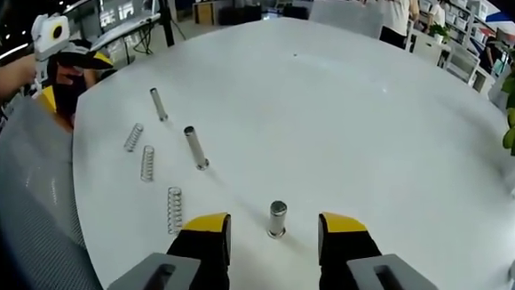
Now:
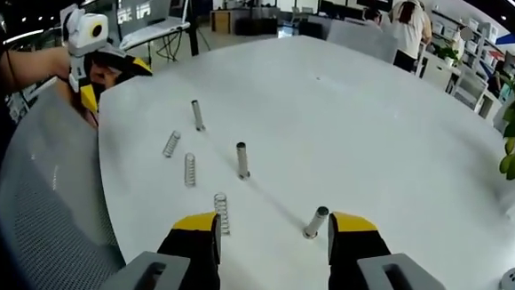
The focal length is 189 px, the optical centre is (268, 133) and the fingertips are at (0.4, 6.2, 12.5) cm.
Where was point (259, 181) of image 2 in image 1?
[218, 170]
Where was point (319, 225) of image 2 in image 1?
[282, 223]
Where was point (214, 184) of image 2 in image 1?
[171, 177]
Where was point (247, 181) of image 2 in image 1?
[206, 172]
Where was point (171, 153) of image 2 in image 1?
[133, 147]
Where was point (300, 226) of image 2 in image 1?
[263, 223]
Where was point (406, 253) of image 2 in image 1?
[397, 253]
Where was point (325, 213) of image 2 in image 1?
[282, 210]
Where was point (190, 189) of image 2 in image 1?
[147, 183]
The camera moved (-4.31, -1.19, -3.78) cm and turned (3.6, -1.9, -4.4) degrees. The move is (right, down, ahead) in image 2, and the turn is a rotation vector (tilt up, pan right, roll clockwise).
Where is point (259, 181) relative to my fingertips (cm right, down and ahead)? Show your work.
In image 1: (218, 170)
Lens distortion: small
Corrected for the turn = (218, 170) rotated by (-3.6, 1.9, 4.4) degrees = (221, 178)
Shift in x = 221 - 259 = -38 px
Pixels from centre = 221 - 268 = -47 px
Depth = (focal length · move right - pixels from centre · move ahead) / shift = (189 · (-4.31) - (-47) · (-3.78)) / (-38) = (-814.59 - 177.66) / (-38) = -992.25 / (-38) = 26.1 cm
Right of the camera = (x - centre x) · depth / focal length = (259 - 268) · 26.1 / 189 = -1.2 cm
Down from the camera = (y - centre y) · depth / focal length = (181 - 133) · 26.1 / 189 = 6.6 cm
Offset = (right, down, depth) - fingertips = (-1.2, 6.6, 26.1) - (0.4, 6.2, 12.5) = (-1.6, 0.4, 13.6) cm
Between the fingers? no
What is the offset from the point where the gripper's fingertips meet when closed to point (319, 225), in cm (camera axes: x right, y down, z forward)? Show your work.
In image 1: (282, 223)
Lens distortion: too large to triangulate
Estimated depth ≈ 17.0 cm
Right of the camera ≈ 5.2 cm
Down from the camera ≈ 9.3 cm
Offset = (right, down, depth) - fingertips = (5.2, 9.3, 17.0) - (0.4, 6.2, 12.5) = (4.8, 3.1, 4.5) cm
Between the fingers? no
